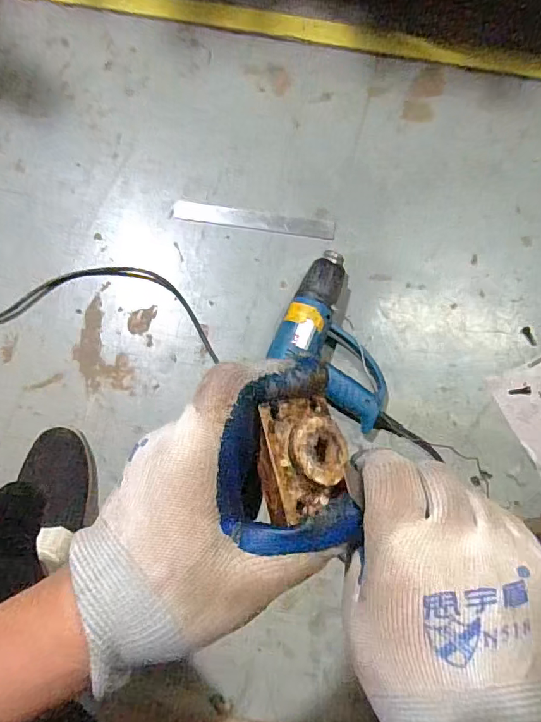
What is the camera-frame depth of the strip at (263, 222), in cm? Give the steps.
Edges: (172, 209), (335, 231)
Actual size across the line of sight ≈ 27.4 cm
Size in the image = √((335 − 172)² + (231 − 209)²) = 164 px
Focal length ≈ 470 px
Depth = focal length × actual size ÷ size in the image = 470 × 27.4 ÷ 164 = 78.5 cm
